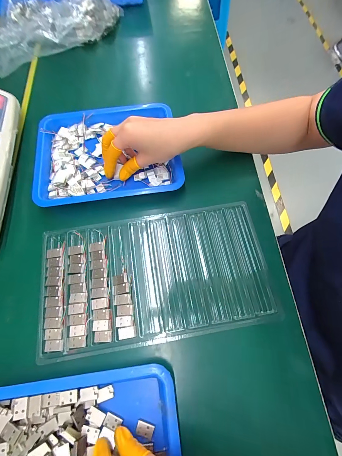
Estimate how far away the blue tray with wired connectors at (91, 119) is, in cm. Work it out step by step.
Edge pixels: (32, 177), (181, 158)
Physical size ~ 23.5 cm
Apparent size = sqrt((181 - 32)**2 + (177 - 158)**2) = 150 px
Focal length ~ 220 px
Depth = focal length * physical size / apparent size = 220 * 23.5 / 150 = 34.5 cm
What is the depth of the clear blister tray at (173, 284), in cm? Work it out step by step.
Edge pixels: (40, 299), (265, 259)
Physical size ~ 30.2 cm
Apparent size = sqrt((265 - 40)**2 + (299 - 259)**2) = 229 px
Depth = focal length * physical size / apparent size = 220 * 30.2 / 229 = 29.0 cm
